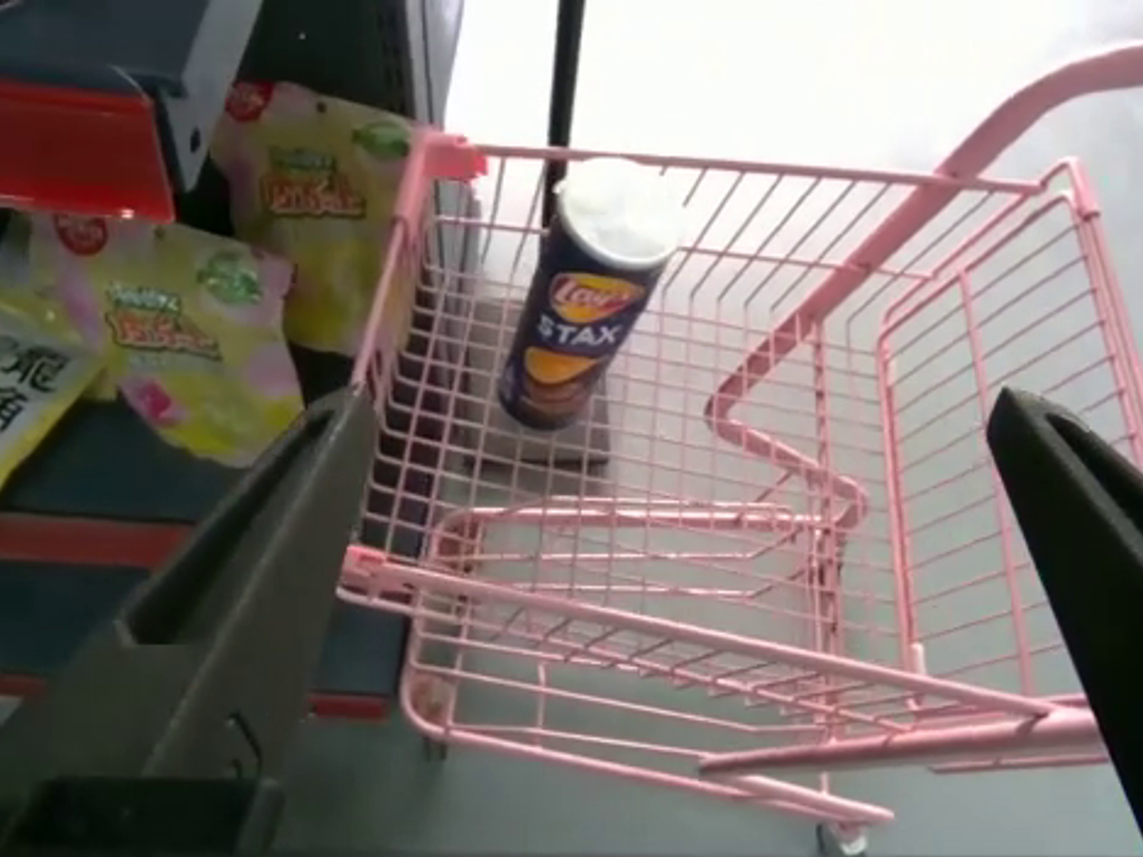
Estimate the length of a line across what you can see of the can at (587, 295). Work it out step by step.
Physical size ≈ 6.4 cm
Opposite edges: (532, 279), (640, 312)
Apparent size = √((640 − 532)² + (312 − 279)²) = 113 px
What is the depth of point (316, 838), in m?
0.96
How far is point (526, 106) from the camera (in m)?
1.58
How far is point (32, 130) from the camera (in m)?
0.25
